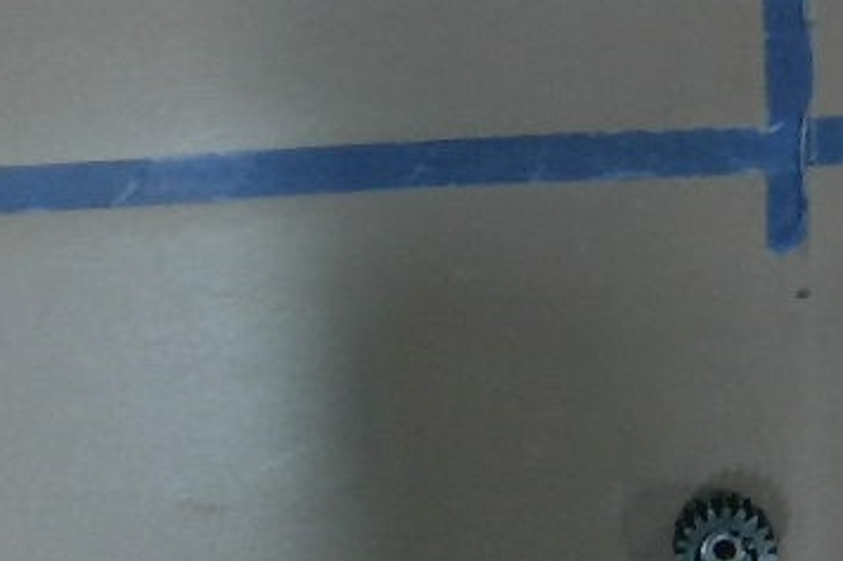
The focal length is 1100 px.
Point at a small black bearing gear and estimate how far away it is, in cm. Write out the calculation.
Pixel: (721, 540)
Endpoints: (676, 553), (774, 537)
Size in pixels = √((774 − 676)² + (553 − 537)²) = 99 px
True size ≈ 2.1 cm
Depth = focal length × true size / size in pixels = 1100 × 2.1 / 99 = 23.3 cm
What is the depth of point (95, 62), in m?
0.231
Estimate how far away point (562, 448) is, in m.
0.240
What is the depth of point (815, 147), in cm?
22.8
